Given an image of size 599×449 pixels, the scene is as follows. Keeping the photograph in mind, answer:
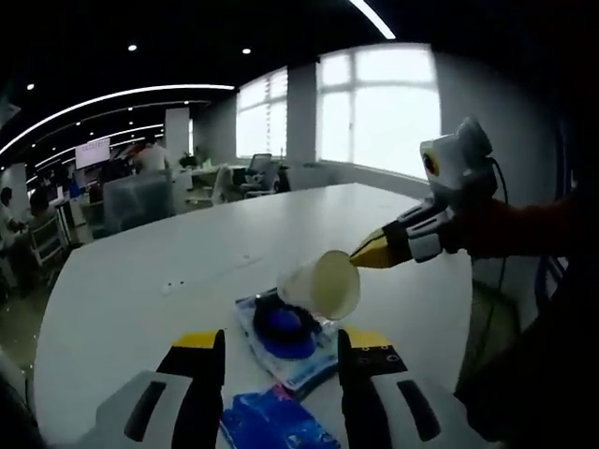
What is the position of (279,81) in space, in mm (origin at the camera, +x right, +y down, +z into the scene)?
(-189, -2759, 2759)

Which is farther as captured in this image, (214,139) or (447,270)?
(214,139)

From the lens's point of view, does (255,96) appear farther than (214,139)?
No

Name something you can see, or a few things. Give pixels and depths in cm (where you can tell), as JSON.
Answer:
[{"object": "cup", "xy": [323, 284], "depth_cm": 18.6}, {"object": "blue packet", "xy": [276, 428]}]

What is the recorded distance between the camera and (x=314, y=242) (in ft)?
2.121

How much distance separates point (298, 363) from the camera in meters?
0.262

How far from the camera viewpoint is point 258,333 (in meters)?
0.311

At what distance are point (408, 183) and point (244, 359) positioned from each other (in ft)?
7.380

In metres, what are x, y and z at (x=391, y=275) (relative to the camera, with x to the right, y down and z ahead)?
(0.272, 0.105, 0.475)

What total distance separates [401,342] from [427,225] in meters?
0.256

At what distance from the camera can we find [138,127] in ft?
12.241

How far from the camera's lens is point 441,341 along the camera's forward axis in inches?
10.42

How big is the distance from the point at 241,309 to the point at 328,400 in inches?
9.17

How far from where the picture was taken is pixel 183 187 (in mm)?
2728

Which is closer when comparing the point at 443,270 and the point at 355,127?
the point at 443,270

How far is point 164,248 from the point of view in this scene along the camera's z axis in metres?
0.601

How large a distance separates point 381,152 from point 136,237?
7.961ft

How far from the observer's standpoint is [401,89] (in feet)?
4.958
